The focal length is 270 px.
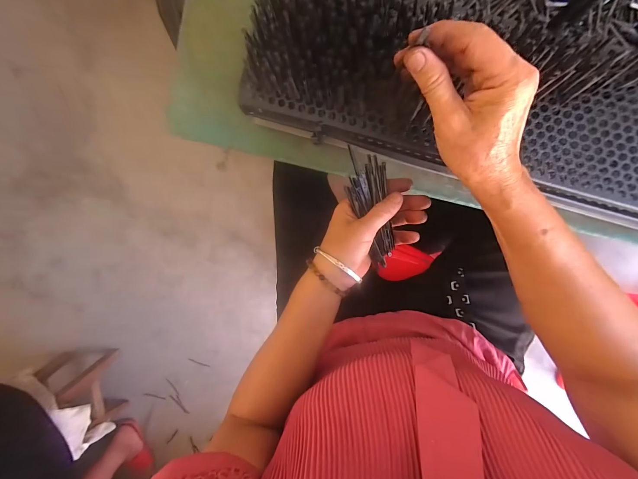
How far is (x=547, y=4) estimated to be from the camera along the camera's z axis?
323 millimetres

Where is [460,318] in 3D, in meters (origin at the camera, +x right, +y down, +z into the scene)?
(0.204, 0.113, 0.391)

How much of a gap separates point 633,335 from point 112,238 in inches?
59.70

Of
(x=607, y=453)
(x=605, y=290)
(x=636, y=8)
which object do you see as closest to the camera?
(x=607, y=453)

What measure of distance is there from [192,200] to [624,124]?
1125mm

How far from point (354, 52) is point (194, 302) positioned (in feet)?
3.70

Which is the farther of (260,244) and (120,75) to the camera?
(120,75)

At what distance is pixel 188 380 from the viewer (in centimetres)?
112.6

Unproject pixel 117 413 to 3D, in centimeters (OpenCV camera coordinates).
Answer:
(-86.9, 75.3, 117.7)

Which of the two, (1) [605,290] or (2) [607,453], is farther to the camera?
(1) [605,290]

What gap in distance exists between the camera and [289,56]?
0.890 feet

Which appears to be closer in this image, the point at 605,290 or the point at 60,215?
the point at 605,290

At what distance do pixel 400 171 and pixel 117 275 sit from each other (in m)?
1.32

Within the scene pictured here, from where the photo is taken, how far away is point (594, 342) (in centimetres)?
21.8

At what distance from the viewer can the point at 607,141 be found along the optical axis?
27.2cm

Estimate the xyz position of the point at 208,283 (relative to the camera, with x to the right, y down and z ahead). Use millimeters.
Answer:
(-453, 182, 1116)

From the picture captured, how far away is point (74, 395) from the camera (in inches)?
38.32

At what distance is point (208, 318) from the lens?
112.7 cm

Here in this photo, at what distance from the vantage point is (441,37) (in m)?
0.19

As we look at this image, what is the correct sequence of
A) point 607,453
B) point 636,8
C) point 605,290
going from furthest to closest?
point 636,8, point 605,290, point 607,453

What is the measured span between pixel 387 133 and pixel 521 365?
0.40 meters

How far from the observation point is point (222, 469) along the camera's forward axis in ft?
0.70

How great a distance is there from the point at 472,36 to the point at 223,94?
0.33 meters
